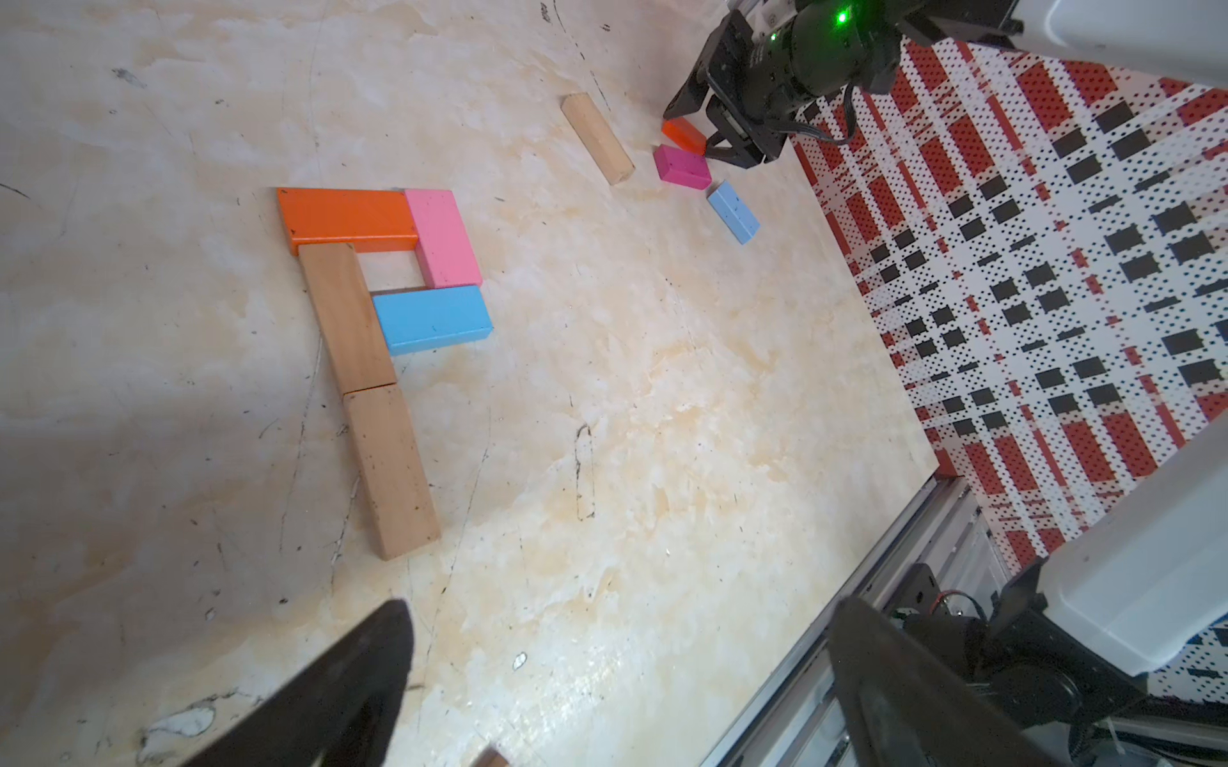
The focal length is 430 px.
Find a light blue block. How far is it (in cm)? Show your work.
Location: (424, 317)
Edges: (381, 325), (485, 307)
Size in pixels = √((485 − 381)² + (325 − 307)²) = 106 px
Actual size ≈ 5.6 cm
Distance from the camera = focal length × actual size ÷ size in pixels = 430 × 5.6 ÷ 106 = 22.7 cm
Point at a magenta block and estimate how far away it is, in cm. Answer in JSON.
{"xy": [680, 166], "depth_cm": 41.8}
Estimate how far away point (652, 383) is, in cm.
33.0
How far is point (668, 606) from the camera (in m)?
0.277
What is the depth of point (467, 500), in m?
0.231
